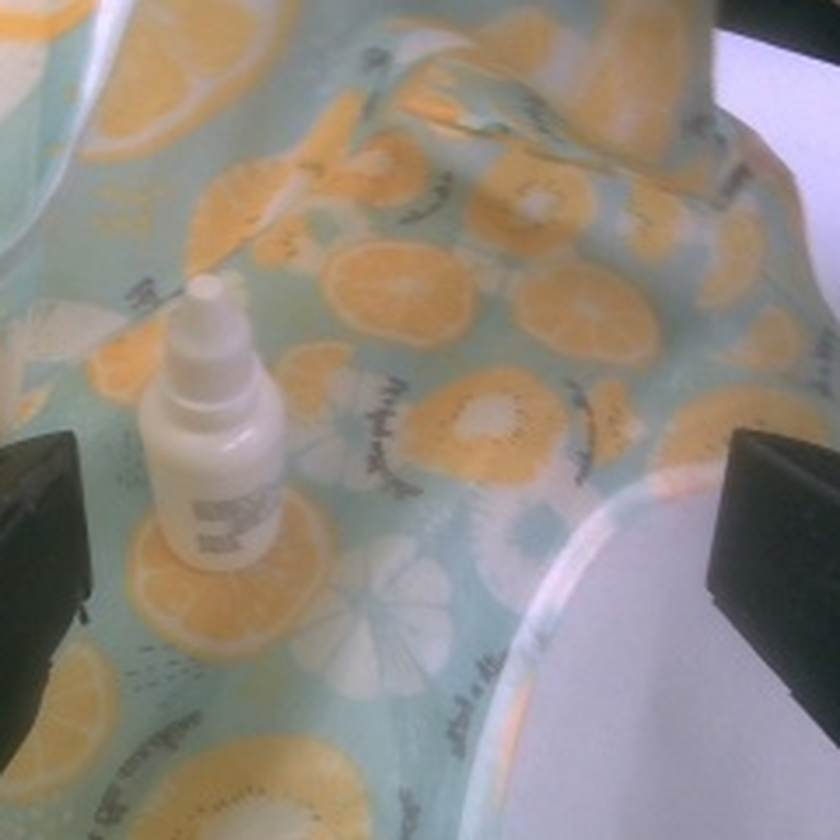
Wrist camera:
Before I pick it up, is the white bottle wider than 50 millimetres? Answer in JSON. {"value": false}
The white bottle and the lemon-print bag: which one is nearer to the camera? Answer in JSON. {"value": "white bottle"}
Measure how far the white bottle at (x=208, y=404) and the lemon-print bag at (x=498, y=264) are from each other. [millimeters] Answer in JSON. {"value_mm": 151}
